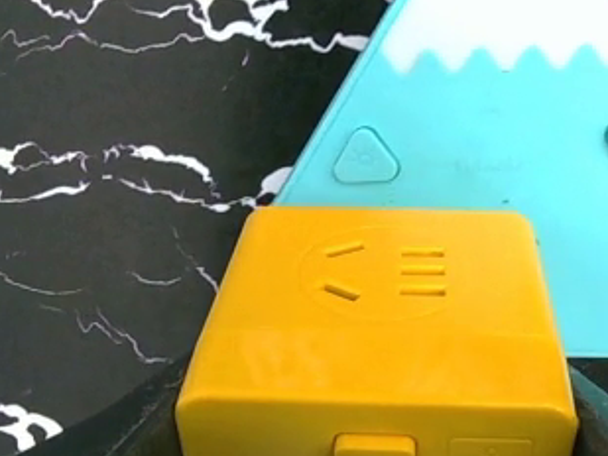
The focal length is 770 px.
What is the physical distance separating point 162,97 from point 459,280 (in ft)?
0.47

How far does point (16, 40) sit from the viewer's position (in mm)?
253

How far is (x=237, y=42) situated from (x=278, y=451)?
0.15 meters

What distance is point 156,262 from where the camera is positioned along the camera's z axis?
24.8 cm

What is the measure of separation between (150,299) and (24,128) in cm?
6.7

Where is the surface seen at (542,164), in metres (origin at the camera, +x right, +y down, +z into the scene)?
(0.057, -0.015, 0.179)

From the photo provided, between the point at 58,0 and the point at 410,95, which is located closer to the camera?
the point at 410,95

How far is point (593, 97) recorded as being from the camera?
17.3 centimetres

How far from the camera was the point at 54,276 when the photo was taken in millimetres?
257

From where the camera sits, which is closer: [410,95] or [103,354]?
[410,95]

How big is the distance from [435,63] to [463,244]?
2.32 inches

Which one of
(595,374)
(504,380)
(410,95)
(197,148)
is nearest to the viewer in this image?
(504,380)

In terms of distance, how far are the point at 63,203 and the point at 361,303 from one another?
0.510 ft

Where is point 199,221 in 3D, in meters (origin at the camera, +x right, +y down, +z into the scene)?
(-0.032, -0.002, 0.244)

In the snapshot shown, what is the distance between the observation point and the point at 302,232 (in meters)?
0.14

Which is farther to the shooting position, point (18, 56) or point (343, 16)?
point (18, 56)

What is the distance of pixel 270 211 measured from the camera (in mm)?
153

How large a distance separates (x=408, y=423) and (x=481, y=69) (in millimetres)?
99

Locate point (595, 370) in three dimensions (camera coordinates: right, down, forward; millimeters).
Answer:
(86, 42, 218)

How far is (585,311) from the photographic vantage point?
0.620 feet

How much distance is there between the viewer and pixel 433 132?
184mm

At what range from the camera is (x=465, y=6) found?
0.576 feet

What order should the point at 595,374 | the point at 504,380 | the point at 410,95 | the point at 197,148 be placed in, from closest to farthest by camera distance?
the point at 504,380 → the point at 410,95 → the point at 595,374 → the point at 197,148
